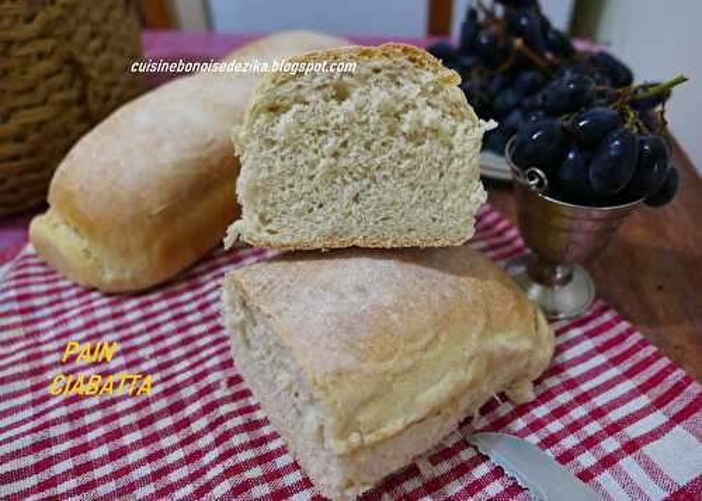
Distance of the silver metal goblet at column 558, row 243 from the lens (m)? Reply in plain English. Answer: The distance between the lens and the silver metal goblet at column 558, row 243 is 0.36 m.
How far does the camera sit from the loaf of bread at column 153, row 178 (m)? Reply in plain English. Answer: Along the camera's viewing axis, the loaf of bread at column 153, row 178 is 0.39 m out.
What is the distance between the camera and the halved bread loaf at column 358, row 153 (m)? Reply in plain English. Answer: Along the camera's viewing axis, the halved bread loaf at column 358, row 153 is 0.32 m out.
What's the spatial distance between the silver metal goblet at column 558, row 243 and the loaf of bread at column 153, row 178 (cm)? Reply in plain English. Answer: From the silver metal goblet at column 558, row 243 to the loaf of bread at column 153, row 178 it is 18 cm.
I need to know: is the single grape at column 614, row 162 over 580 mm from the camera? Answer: no
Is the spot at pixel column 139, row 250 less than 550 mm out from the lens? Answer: yes
